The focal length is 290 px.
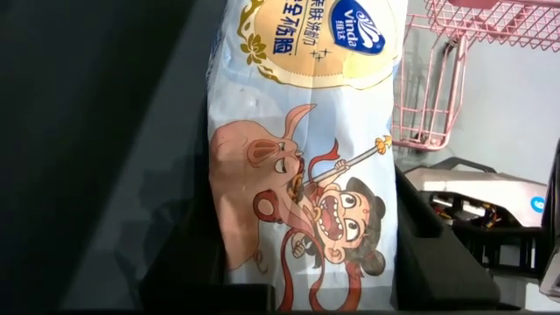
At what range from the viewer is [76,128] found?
0.202m

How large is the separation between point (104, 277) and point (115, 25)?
19.2 cm

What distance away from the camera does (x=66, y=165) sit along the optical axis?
194 millimetres

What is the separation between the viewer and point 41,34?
0.222m

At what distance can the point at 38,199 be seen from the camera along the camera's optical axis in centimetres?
18.6

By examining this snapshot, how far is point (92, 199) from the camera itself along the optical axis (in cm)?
18.9

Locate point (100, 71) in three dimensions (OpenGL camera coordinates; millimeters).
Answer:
(-139, 70, -219)

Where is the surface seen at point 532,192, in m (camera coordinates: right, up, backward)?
(0.682, -0.078, -0.782)

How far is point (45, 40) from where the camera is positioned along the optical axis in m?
0.221

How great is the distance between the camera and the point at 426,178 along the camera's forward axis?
0.715 meters

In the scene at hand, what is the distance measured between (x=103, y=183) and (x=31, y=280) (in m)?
0.068

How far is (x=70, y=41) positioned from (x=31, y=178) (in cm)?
11.1

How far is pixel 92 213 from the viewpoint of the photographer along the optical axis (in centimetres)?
18.7

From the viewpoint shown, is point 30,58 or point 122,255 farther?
point 30,58

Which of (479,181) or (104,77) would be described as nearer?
(104,77)

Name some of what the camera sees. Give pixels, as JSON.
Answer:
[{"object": "pink cart", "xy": [446, 79]}]

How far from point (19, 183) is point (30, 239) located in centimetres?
3.8

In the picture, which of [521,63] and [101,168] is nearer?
[101,168]
